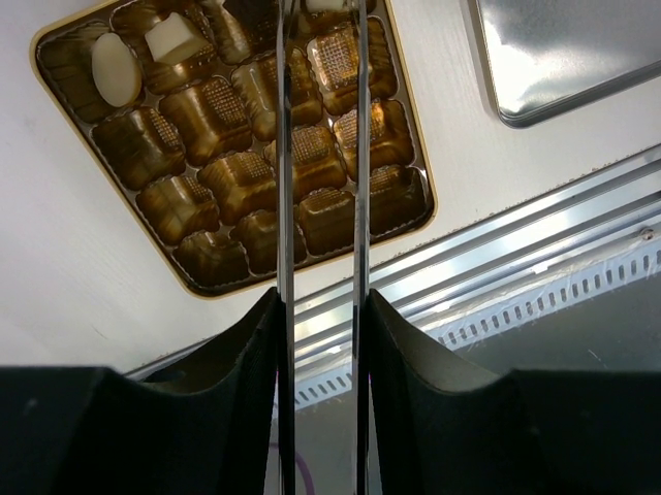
Prompt: Note to self: check how much farther point column 502, row 199 is from the camera than point column 148, row 77.
Response: approx. 0.107 m

Prompt: Work out how far point column 35, row 328 is from the camera's viewpoint.
Response: approx. 0.359 m

Prompt: Point column 56, row 39 closer than 0.49 m to the lens? (yes/no)
Response: yes

Prompt: Straight-line distance, point column 63, row 311 to point column 28, row 110?
Response: approx. 0.174 m

Prompt: closer to camera: point column 28, row 110 or point column 63, row 311?
Response: point column 28, row 110

Prompt: From the camera, how far is point column 106, row 257?
Response: approx. 0.326 m

Prompt: Point column 35, row 328 from point column 106, row 257, distance?
Response: approx. 0.110 m

